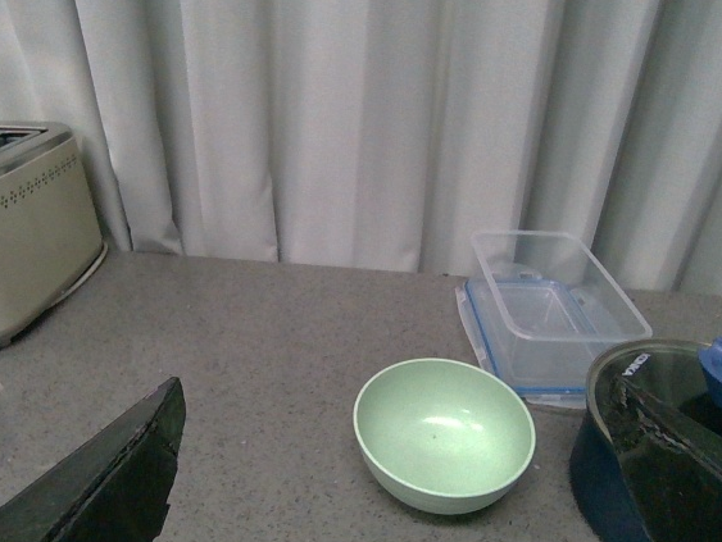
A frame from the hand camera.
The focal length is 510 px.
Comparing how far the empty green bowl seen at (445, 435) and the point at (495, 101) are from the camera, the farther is the point at (495, 101).
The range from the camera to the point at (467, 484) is 15.5 inches.
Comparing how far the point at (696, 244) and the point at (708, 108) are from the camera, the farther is the point at (696, 244).
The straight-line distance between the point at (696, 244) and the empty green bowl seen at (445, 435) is 17.5 inches.
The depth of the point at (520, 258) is 25.4 inches.
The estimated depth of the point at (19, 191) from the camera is 20.5 inches.
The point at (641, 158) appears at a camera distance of 24.0 inches.
